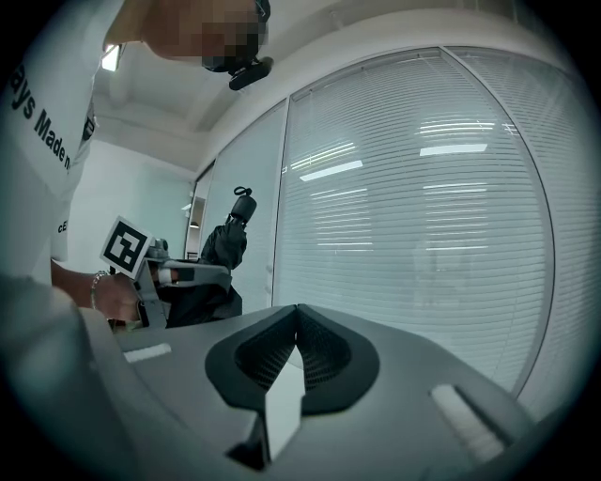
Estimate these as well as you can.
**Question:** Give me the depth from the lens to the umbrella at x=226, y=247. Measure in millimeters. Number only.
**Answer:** 229

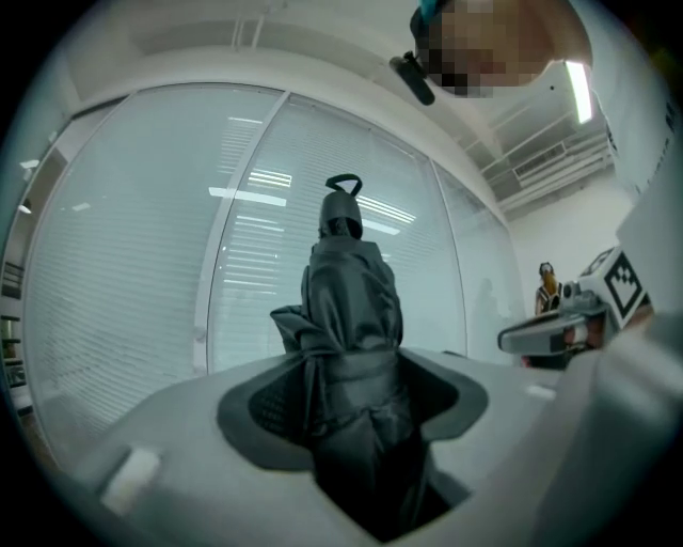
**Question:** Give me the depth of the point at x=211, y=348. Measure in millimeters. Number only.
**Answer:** 358

